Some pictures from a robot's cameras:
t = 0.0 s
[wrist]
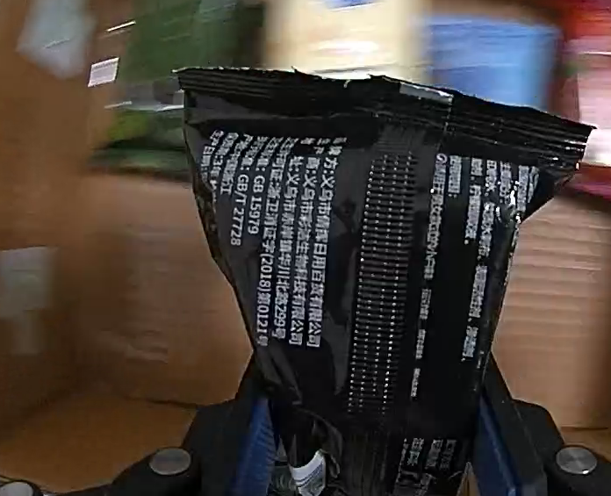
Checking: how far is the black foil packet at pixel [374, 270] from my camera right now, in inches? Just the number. 3.4
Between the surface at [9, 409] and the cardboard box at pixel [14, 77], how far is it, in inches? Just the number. 5.6
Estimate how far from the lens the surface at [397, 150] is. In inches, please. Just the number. 3.3
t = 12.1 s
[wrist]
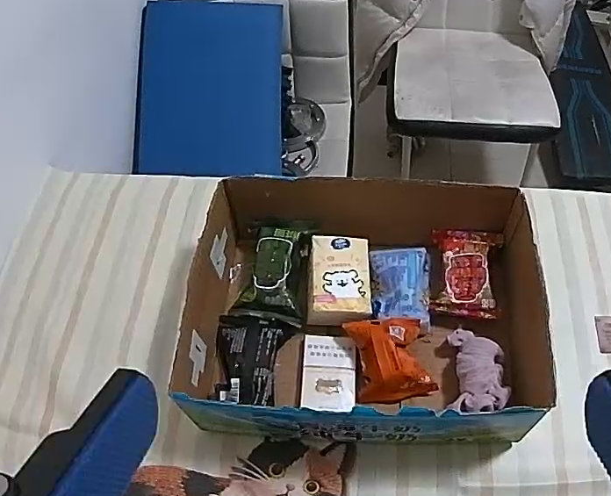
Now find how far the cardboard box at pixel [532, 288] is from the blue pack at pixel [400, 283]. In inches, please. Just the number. 5.4
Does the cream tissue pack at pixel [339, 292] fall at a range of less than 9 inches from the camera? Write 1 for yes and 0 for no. 0
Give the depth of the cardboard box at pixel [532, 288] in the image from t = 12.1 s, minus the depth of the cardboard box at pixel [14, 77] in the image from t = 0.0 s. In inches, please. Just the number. 11.6
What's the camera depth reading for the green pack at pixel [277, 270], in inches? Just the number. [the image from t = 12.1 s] 22.6
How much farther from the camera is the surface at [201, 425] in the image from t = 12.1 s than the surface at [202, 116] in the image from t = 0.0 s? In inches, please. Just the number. 16.1
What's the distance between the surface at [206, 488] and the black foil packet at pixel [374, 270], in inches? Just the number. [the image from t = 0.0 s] 1.7
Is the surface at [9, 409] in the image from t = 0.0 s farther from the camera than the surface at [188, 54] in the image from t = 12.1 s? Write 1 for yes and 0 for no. 0
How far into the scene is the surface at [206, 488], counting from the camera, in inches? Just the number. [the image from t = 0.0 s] 3.0
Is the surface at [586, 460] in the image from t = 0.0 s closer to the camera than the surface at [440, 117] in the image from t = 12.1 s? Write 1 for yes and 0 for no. 1
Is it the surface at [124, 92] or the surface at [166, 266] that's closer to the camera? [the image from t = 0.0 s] surface at [124, 92]
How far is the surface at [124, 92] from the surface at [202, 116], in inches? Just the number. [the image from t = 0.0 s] 5.9
